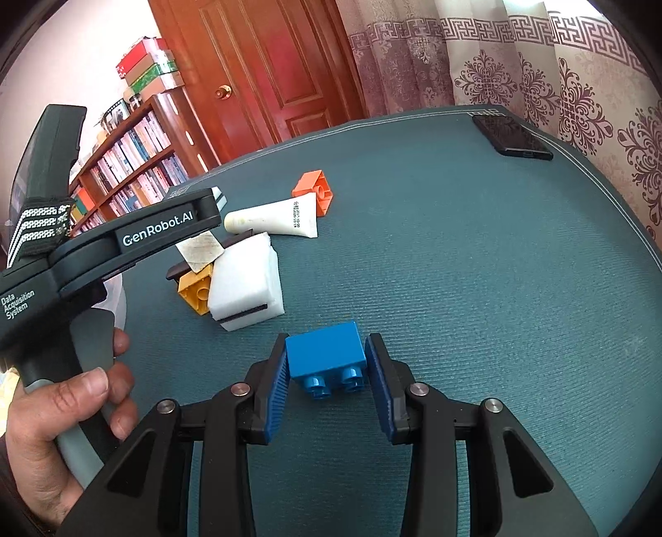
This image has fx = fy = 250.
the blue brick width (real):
31 mm
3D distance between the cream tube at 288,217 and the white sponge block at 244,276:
73 mm
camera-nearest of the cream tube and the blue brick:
the blue brick
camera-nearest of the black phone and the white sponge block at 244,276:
the white sponge block
